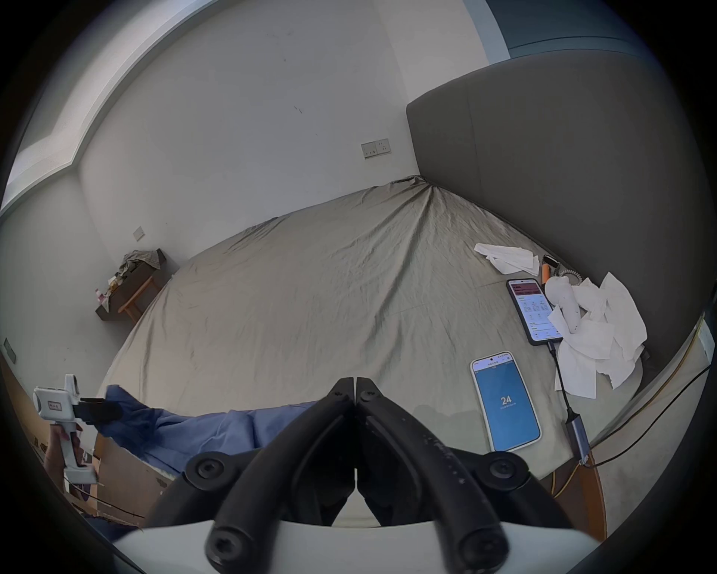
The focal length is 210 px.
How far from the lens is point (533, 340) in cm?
27.0

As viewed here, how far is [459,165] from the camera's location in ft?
2.336

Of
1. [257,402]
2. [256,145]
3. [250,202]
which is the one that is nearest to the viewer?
[257,402]

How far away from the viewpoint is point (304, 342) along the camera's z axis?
0.422 m

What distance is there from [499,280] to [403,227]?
1.301 feet

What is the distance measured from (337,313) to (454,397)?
0.959 feet

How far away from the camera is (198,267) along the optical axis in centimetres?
112.8

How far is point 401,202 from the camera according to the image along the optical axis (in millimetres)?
927

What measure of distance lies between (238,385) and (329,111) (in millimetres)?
1431

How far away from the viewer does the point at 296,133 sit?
106.5 cm

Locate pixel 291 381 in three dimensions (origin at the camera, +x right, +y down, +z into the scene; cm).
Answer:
(-12.3, 17.3, 35.4)

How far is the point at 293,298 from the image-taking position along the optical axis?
55.5 cm

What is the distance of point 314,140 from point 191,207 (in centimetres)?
106.8

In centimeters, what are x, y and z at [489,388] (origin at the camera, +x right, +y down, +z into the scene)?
(18.9, 14.6, 24.6)

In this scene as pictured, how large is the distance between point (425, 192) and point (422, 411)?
1.008 m

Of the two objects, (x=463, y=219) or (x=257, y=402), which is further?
(x=463, y=219)

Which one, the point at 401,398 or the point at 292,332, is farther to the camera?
the point at 292,332

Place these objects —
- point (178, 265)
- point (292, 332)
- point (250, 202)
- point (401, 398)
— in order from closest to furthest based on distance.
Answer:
point (401, 398) → point (292, 332) → point (250, 202) → point (178, 265)

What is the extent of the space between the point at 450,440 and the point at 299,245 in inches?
32.11

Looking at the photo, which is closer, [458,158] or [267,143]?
[458,158]

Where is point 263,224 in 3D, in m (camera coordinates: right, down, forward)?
(-0.668, -0.447, 1.360)

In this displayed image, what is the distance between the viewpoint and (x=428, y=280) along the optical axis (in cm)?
46.4

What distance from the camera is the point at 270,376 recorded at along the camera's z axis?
0.372 meters
